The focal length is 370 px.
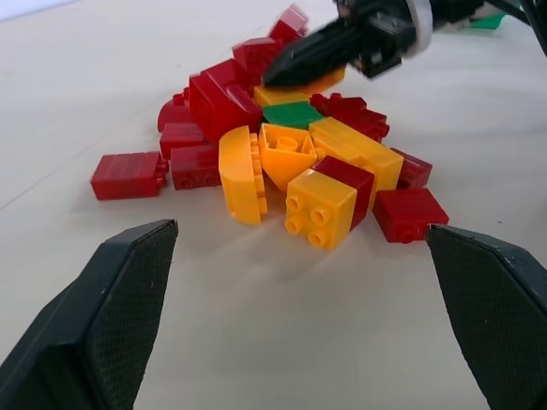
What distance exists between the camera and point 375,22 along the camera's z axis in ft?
0.72

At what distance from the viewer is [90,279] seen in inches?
2.56

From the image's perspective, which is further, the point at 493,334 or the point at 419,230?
the point at 419,230

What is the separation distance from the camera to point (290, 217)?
197 millimetres

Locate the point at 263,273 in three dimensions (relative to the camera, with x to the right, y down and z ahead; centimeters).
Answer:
(-0.5, 3.5, 18.7)

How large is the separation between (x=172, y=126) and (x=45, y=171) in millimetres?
94

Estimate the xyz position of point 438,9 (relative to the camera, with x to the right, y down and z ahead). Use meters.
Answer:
(0.099, -0.118, 0.221)

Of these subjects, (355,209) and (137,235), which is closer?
(137,235)

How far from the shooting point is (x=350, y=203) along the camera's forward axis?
184 millimetres

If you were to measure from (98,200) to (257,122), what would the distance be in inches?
4.25

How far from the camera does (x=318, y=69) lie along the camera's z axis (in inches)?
9.52

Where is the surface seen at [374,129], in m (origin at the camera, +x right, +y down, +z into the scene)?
(0.067, -0.050, 0.245)

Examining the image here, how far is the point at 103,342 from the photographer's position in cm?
6.0

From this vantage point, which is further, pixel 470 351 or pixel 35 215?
pixel 35 215

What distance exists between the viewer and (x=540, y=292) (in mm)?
63

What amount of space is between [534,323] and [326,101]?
21.1 cm

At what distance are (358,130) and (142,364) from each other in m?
0.20

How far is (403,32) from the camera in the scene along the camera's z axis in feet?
0.69

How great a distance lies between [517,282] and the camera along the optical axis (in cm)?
6.6
